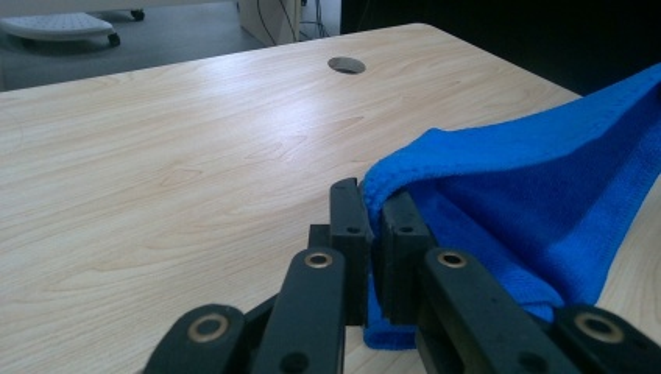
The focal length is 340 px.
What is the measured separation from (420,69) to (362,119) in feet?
0.535

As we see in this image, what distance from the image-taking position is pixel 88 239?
0.211 m

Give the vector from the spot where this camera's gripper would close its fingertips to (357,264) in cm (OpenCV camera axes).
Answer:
(-0.4, 1.0, -3.7)

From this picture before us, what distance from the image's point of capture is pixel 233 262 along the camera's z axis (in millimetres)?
213

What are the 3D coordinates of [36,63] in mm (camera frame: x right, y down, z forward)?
(-1231, -519, 1404)

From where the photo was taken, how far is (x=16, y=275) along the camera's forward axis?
0.623ft

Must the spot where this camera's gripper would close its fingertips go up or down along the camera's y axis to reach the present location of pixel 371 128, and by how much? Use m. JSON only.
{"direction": "up", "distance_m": 0.066}

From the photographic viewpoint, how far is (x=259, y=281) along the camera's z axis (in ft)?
0.675

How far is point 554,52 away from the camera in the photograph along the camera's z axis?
2.946 feet

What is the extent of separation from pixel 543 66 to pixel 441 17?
0.393m

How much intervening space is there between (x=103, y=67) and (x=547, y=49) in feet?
5.443

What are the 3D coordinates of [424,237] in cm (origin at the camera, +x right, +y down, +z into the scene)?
(2.1, 1.1, 7.5)

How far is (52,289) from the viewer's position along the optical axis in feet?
0.613

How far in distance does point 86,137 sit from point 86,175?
4.8 centimetres

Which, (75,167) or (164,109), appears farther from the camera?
(164,109)

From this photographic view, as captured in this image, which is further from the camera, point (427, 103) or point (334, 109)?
point (427, 103)

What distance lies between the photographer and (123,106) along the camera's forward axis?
0.315m

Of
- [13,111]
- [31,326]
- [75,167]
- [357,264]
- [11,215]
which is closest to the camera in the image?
[357,264]

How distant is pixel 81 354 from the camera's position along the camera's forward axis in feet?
0.544

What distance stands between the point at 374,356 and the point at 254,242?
102 mm

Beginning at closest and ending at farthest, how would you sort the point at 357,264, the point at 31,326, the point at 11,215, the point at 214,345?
the point at 214,345, the point at 357,264, the point at 31,326, the point at 11,215

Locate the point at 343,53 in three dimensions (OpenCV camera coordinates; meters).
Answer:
(0.017, -0.182, 0.461)

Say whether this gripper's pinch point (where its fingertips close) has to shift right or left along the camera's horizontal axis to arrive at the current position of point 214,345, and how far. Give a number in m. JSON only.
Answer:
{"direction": "left", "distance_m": 0.028}

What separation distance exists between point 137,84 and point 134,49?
155.0cm

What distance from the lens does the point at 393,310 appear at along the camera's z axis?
75 mm

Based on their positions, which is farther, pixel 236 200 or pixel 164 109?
pixel 164 109

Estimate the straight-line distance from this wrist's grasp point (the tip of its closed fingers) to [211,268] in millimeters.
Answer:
133
